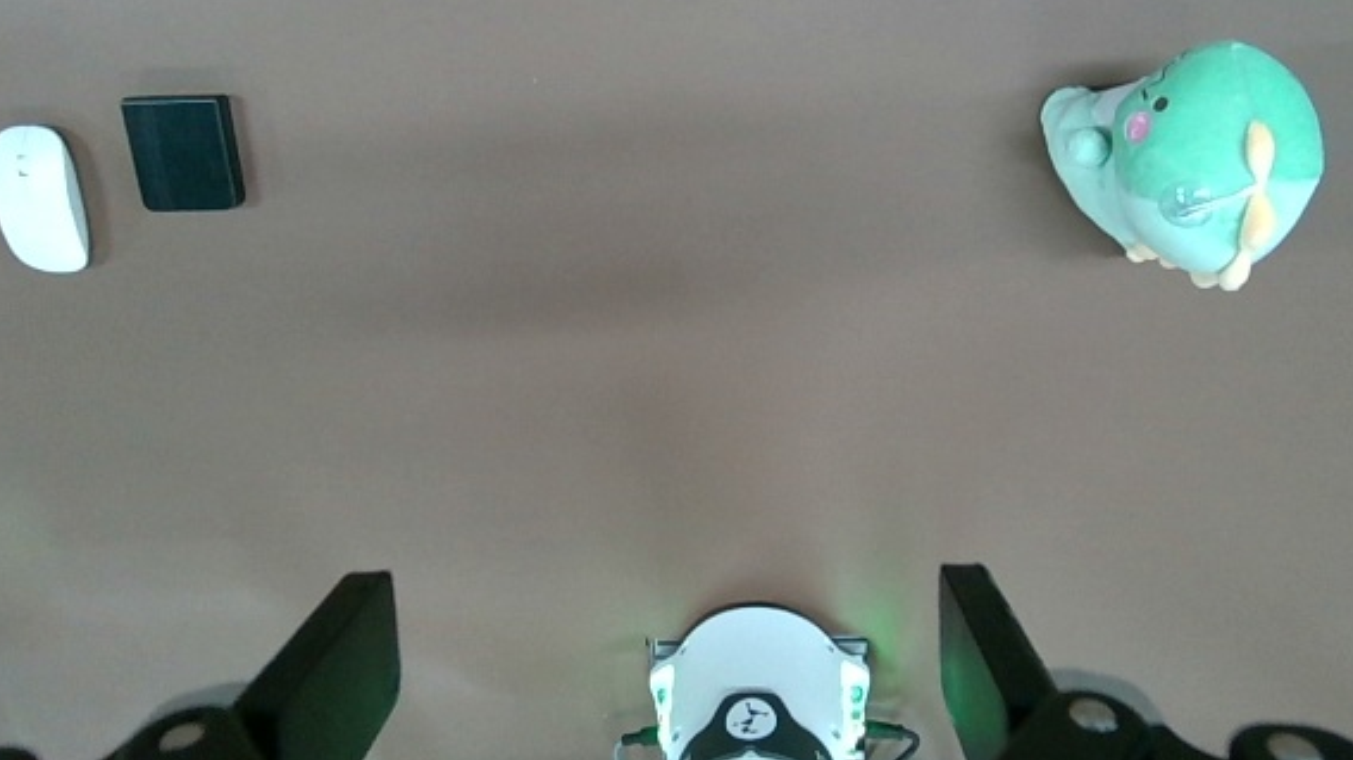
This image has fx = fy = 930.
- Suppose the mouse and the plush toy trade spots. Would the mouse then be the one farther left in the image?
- no
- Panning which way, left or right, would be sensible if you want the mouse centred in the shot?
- left
